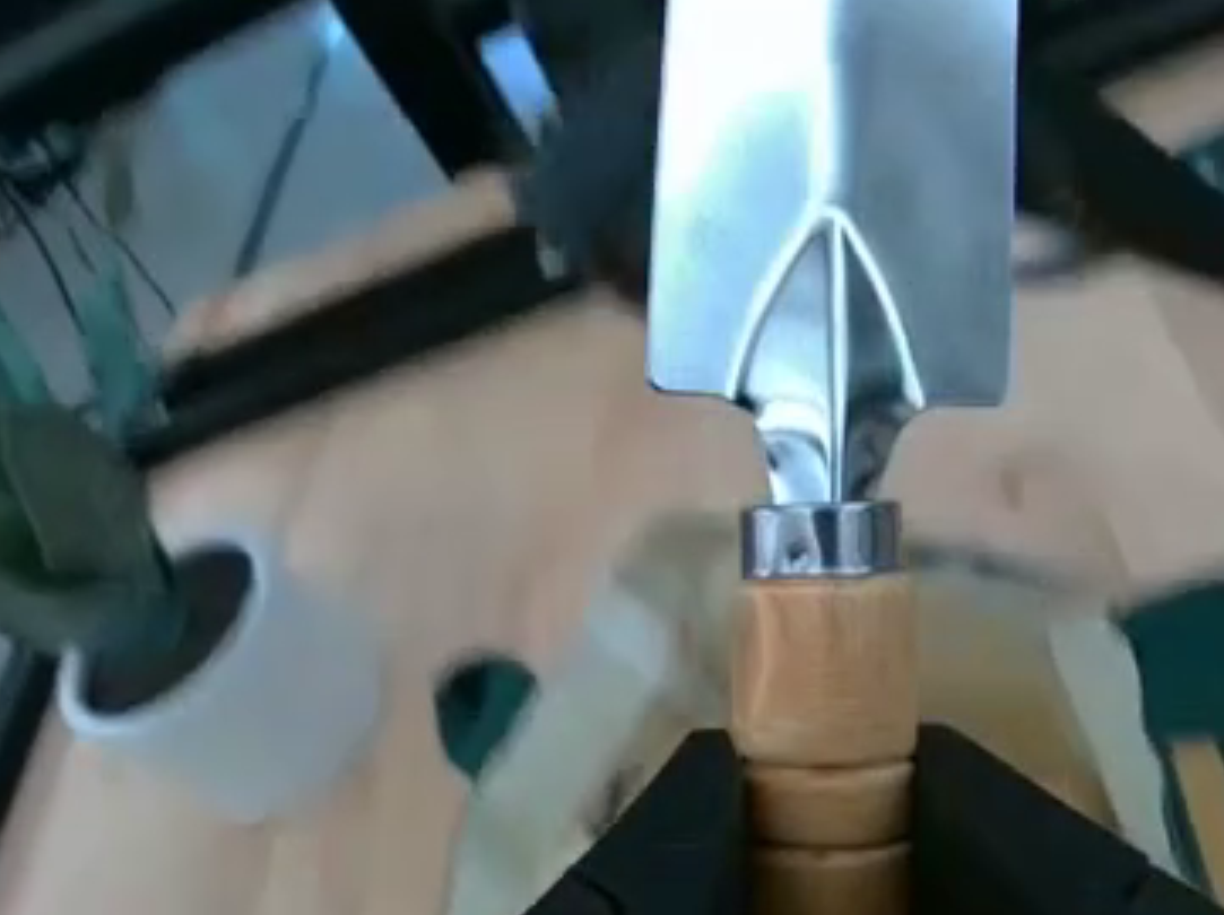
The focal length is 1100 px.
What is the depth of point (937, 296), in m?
0.10
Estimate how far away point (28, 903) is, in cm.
45.2
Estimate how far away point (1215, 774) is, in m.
0.30
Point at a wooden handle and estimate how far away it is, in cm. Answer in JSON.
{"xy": [822, 682], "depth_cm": 9.8}
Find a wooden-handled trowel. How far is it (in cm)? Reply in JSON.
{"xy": [828, 299], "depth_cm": 10.2}
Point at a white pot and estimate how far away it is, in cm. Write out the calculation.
Position in the image: (259, 730)
Endpoints: (162, 774), (300, 585)
Size in pixels = √((300 - 162)² + (774 - 585)²) = 234 px
Actual size ≈ 8.2 cm
Distance = focal length · actual size / size in pixels = 1100 · 8.2 / 234 = 38.5 cm
